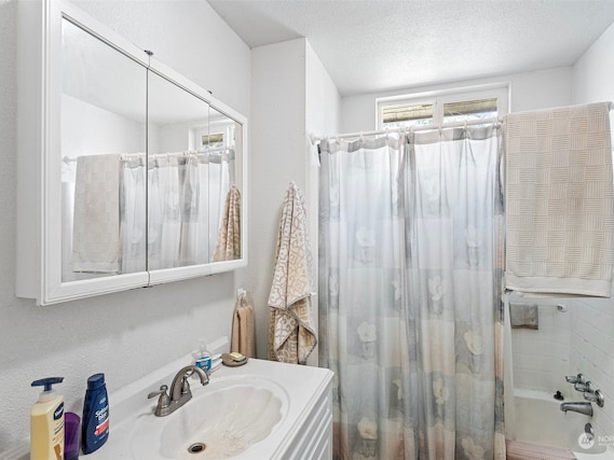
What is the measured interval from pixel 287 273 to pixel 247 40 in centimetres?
132

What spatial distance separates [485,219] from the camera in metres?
1.51

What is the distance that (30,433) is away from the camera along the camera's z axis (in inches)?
27.0

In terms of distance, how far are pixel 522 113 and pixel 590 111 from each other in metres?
0.25

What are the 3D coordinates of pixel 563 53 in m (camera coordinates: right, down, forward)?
(1.56, -1.07, 1.82)

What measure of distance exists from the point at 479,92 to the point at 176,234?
2.31 m

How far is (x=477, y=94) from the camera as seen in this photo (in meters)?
2.23

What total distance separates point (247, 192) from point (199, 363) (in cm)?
82

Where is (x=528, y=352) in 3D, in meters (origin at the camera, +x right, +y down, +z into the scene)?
(1.50, 0.83, 2.03)

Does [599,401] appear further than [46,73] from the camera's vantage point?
Yes

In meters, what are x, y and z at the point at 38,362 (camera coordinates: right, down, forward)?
(-0.67, 0.33, 0.77)

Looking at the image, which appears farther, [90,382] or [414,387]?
[414,387]

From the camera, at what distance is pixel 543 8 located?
144cm

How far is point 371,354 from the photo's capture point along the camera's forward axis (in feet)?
5.52

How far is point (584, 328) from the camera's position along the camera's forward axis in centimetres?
172

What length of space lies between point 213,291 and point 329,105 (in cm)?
149

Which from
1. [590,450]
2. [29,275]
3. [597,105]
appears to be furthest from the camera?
[590,450]

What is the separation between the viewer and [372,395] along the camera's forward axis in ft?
5.50

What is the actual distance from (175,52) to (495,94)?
2145 millimetres

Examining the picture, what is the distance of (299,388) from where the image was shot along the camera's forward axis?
44.2 inches

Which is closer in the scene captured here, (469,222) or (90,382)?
(90,382)

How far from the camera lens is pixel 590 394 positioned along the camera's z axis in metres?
1.53

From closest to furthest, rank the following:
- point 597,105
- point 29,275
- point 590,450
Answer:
point 29,275 → point 597,105 → point 590,450
